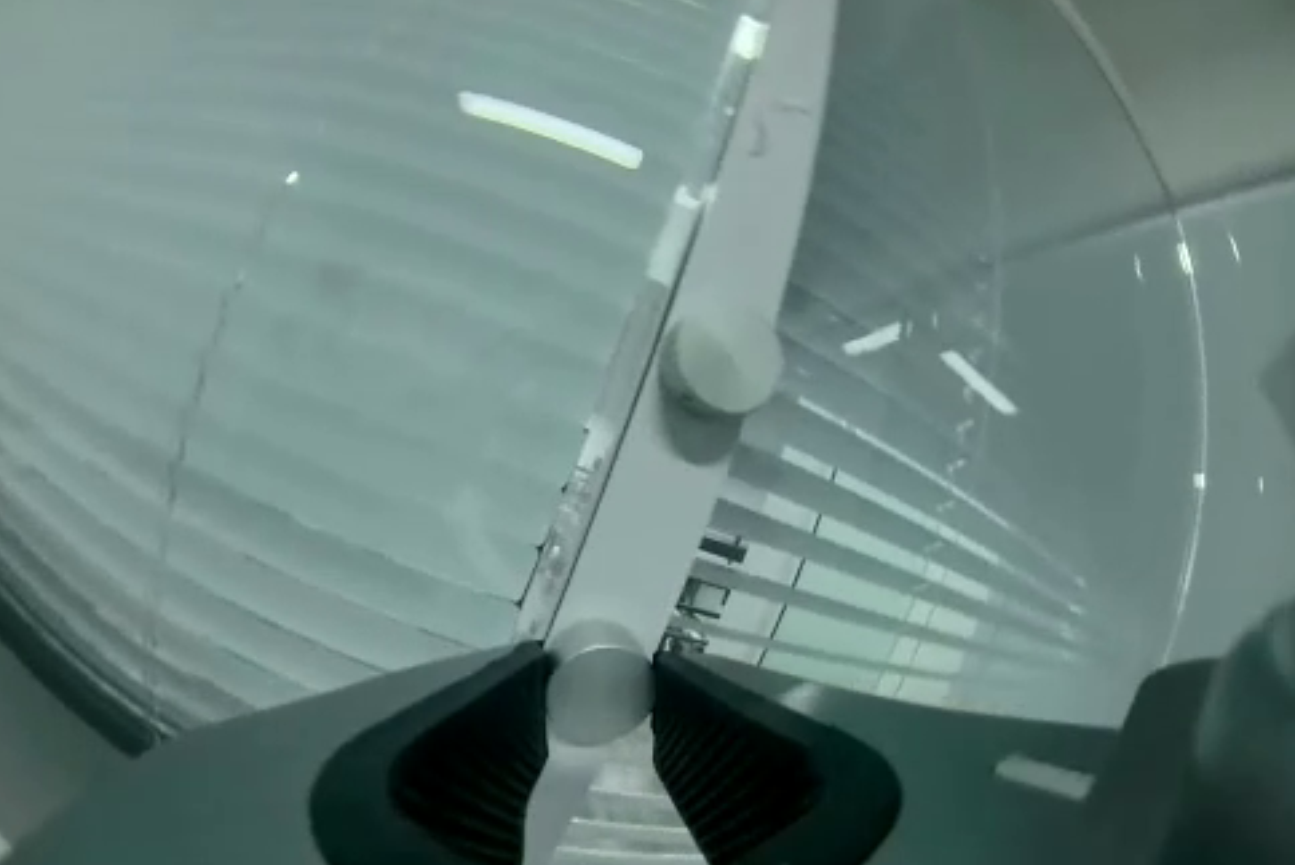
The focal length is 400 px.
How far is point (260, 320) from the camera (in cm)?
10.4
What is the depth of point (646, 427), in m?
0.108
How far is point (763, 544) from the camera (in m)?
0.146
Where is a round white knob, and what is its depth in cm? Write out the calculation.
Position in the image: (721, 362)
Edge pixels: (717, 413), (727, 309)
Span in pixels = √((727 - 717)² + (413 - 309)²) = 104 px
True span ≈ 2.6 cm
Distance = focal length × true span / span in pixels = 400 × 2.6 / 104 = 10.0 cm
